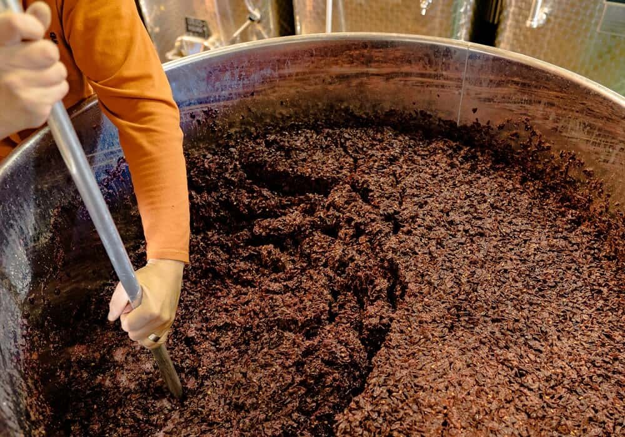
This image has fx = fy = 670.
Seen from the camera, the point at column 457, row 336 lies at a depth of 1.30 m.
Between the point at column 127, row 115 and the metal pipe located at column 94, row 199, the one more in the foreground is the metal pipe located at column 94, row 199.
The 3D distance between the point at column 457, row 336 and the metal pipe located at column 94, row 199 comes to 0.73 m.
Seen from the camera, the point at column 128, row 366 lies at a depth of 1.39 m.
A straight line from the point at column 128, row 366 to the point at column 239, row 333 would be 0.24 m long.
